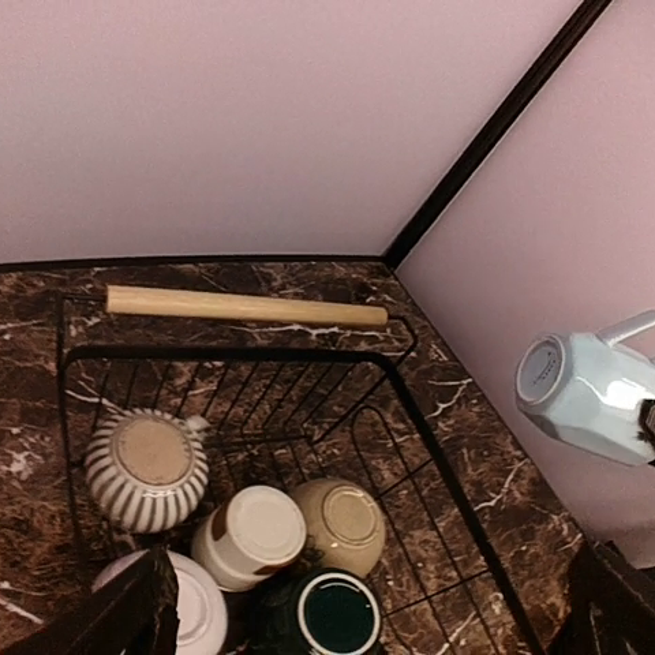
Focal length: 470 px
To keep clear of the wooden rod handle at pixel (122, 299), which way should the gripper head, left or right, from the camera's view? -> right
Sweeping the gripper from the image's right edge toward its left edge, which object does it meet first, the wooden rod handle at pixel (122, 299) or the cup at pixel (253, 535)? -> the cup
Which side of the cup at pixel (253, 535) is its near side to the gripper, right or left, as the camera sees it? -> right
